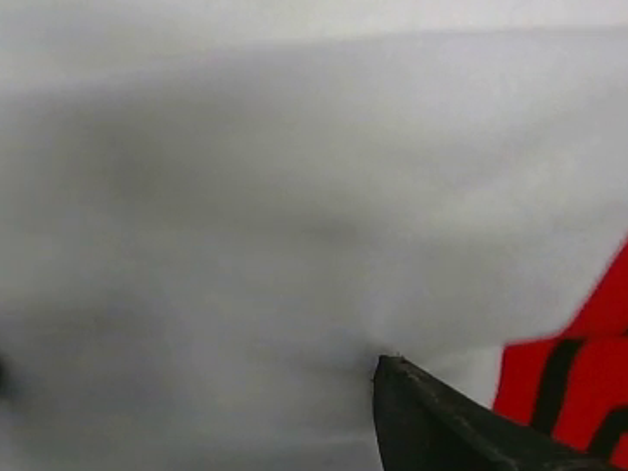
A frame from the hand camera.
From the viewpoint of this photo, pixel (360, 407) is 16 centimetres away.
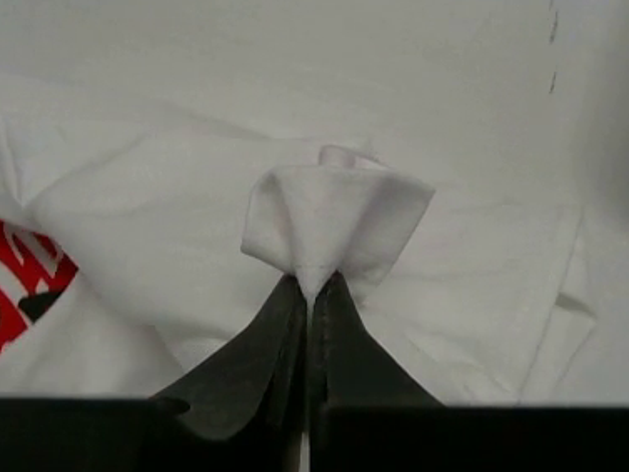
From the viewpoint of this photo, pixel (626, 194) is 35 centimetres away.
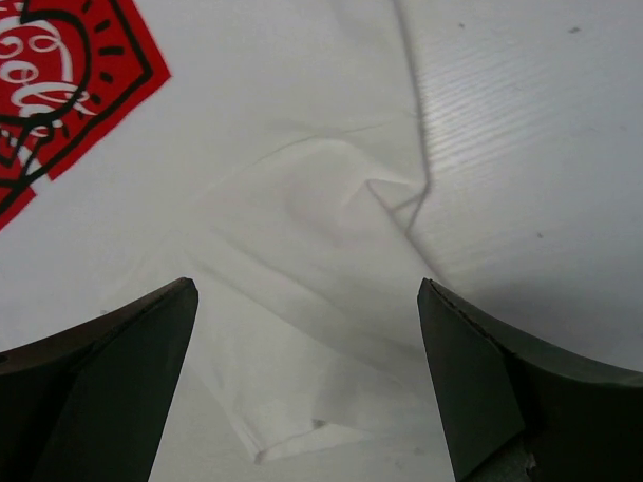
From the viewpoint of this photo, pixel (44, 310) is 33 centimetres away.
